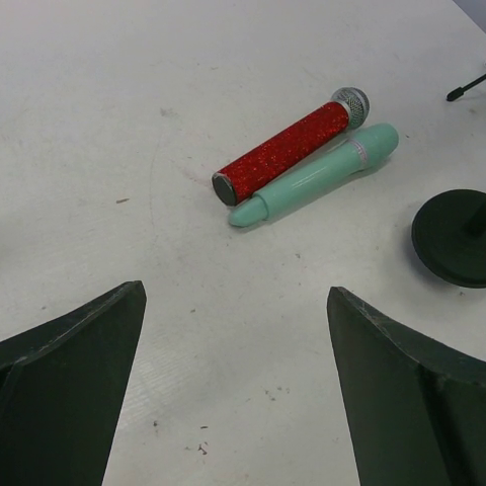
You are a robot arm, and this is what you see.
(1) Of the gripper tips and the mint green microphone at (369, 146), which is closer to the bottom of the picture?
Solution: the gripper tips
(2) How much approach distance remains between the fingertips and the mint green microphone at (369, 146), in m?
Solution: about 0.293 m
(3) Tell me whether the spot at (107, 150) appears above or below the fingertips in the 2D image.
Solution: above
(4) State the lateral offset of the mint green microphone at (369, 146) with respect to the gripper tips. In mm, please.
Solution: right: 138 mm
